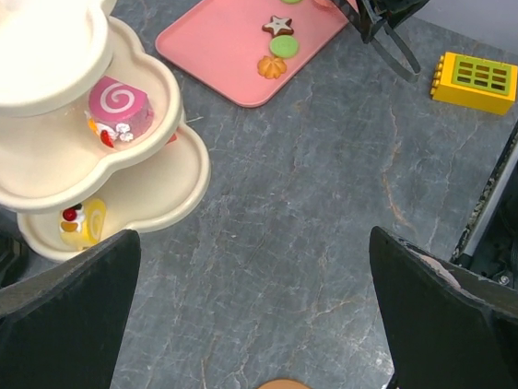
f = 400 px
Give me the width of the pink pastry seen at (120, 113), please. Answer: 5.9 centimetres
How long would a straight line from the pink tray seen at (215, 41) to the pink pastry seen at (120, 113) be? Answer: 30.7 centimetres
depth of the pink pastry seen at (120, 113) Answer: 37.7 centimetres
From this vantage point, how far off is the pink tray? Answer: 63.0 centimetres
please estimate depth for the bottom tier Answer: 50.9 centimetres
